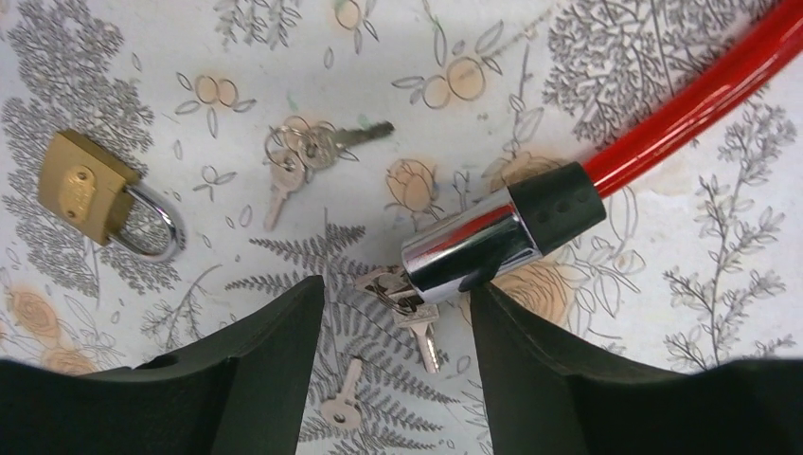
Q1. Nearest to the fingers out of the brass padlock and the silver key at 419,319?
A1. silver key

